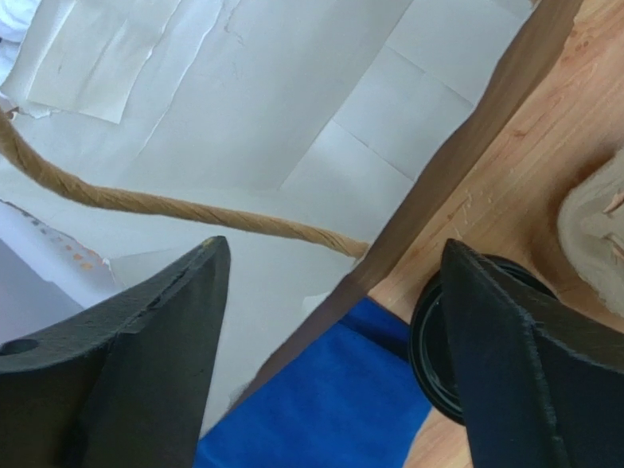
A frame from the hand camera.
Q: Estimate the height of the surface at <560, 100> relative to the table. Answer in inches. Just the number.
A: 0.0
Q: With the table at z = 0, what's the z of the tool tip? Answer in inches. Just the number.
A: 9.6
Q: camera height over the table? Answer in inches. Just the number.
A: 15.3
